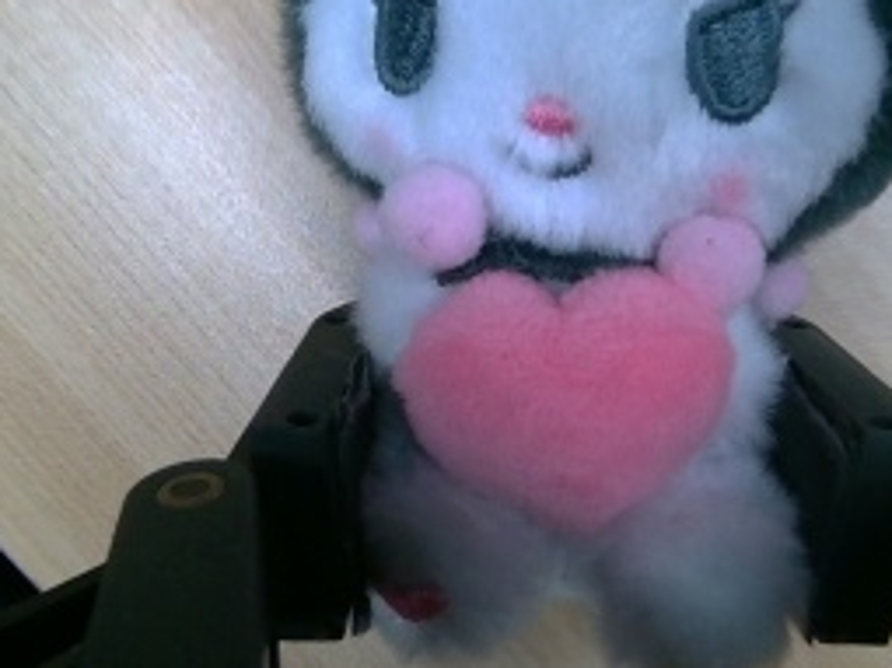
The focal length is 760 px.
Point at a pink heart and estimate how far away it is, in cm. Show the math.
Location: (561, 389)
Endpoints: (443, 307), (692, 456)
Span in the image = sqrt((692 - 443)^2 + (456 - 307)^2) = 290 px
Physical span: about 2.4 cm
Depth = focal length * physical span / span in the image = 760 * 2.4 / 290 = 6.3 cm
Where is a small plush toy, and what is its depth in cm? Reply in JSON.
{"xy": [617, 96], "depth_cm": 6.1}
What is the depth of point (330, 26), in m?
0.07
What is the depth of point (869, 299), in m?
0.12
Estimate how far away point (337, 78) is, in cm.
6.8
